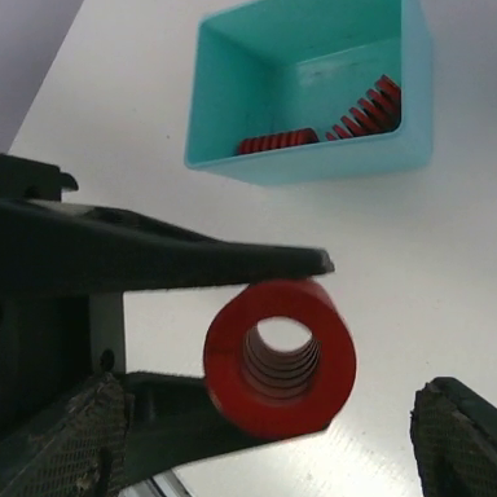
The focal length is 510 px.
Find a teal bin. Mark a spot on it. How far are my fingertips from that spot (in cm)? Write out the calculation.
Where the fingertips would meet: at (264, 402), depth: about 9.6 cm
Teal bin: at (416, 60), depth: about 27.3 cm
Ahead = object depth - fingertip depth = 27.3 - 9.6 = 17.7 cm
Right of the fingertips: about 8.3 cm
Down from the fingertips: about -12.4 cm
Straight-line distance = sqrt(ahead^2 + right^2 + down^2) = sqrt(17.7^2 + 8.3^2 + (-12.4)^2) = 23.2 cm
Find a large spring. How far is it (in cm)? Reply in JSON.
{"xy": [280, 360], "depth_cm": 11.7}
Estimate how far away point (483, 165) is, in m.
0.292
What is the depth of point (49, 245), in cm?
10.5
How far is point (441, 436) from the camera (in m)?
0.080
